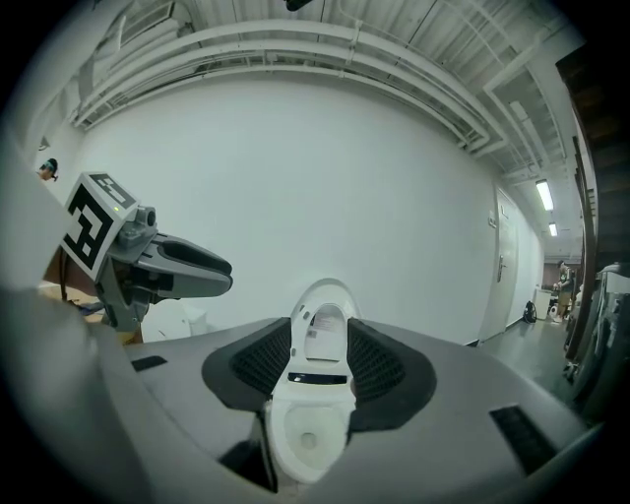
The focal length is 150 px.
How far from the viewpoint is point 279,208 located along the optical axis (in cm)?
83.8

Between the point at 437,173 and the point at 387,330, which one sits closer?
the point at 387,330

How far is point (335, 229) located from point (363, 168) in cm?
48.1

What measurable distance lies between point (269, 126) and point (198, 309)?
1239mm

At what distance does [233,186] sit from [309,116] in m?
0.745

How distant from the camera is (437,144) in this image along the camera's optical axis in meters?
1.026

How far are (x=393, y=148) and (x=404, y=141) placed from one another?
170 mm

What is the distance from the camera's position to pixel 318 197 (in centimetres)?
87.0

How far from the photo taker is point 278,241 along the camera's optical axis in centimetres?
83.0

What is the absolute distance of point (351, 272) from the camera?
0.880m

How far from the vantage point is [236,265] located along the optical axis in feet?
2.601

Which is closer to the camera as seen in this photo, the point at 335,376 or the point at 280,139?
the point at 335,376

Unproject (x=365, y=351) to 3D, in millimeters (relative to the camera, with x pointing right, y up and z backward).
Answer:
(29, -62, -76)

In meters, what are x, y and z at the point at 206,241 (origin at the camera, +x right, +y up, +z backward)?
(-0.663, 0.044, -0.773)

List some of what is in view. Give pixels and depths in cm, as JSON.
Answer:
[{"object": "upright toilet seat", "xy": [325, 292], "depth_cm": 79.9}]

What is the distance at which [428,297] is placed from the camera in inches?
37.84

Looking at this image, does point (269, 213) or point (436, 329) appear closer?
point (269, 213)

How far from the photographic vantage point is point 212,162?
0.786m
